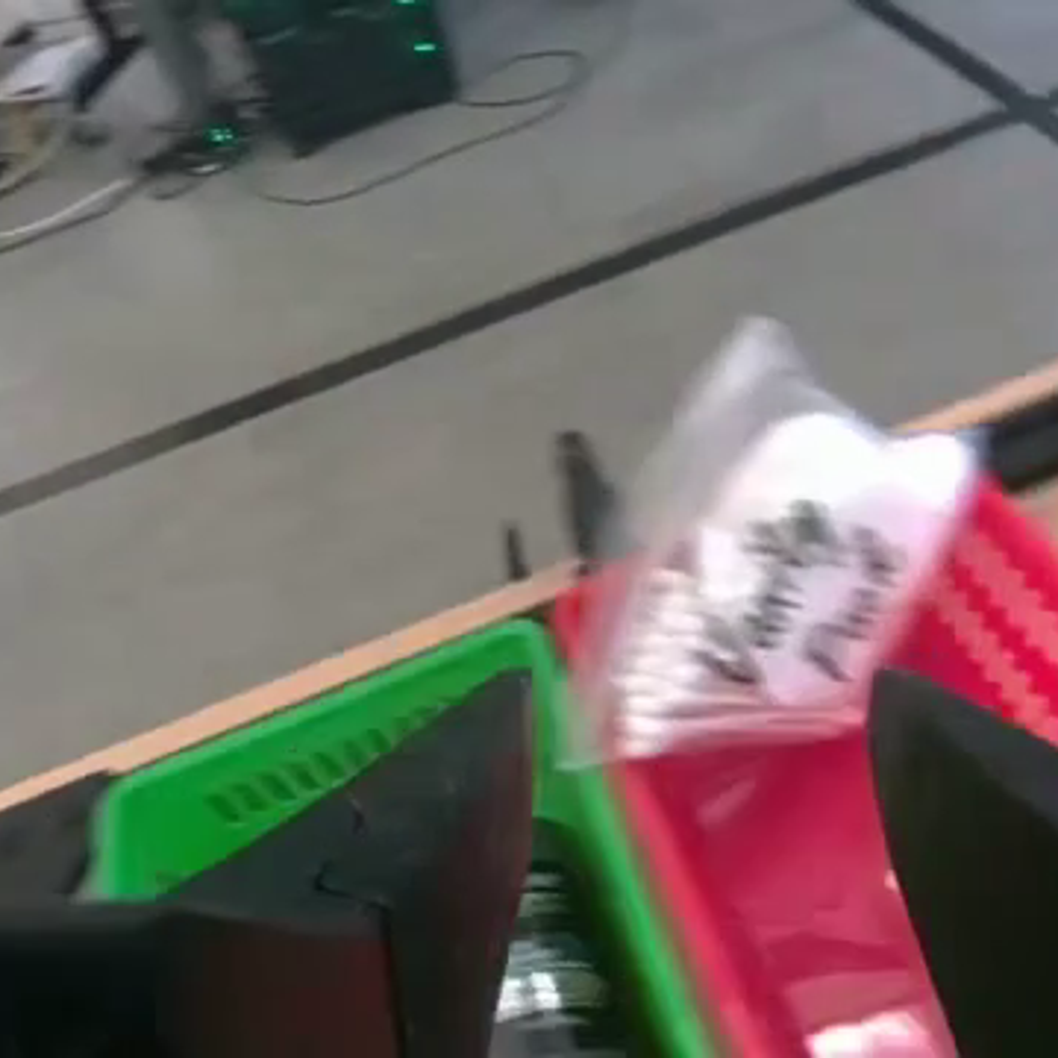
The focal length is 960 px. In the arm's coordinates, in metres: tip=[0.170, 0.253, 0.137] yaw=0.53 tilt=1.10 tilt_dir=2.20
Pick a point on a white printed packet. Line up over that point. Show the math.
White printed packet: at (792, 509)
Going straight down, the gripper lands at: (799, 1047)
Error right in the image: about 0.014 m
Error up in the image: about 0.077 m
Image right, in the arm's axes = (cos(yaw), sin(yaw)) = (cos(0.53), sin(0.53)) = (0.863, 0.506)
Image up, in the arm's axes = (-sin(yaw), cos(yaw)) = (-0.506, 0.863)
Move = error right * image right + error up * image up = 0.014 * (0.863, 0.506) + 0.077 * (-0.506, 0.863) = (-0.027, 0.074) m
Goal = tip + move = (0.170, 0.253) + (-0.027, 0.074) = (0.143, 0.327) m
Length of the move = sqrt((-0.027)^2 + 0.074^2) = 0.079 m
Lined up before moving (within 0.02 m)? 0.079 >= 0.02, so no
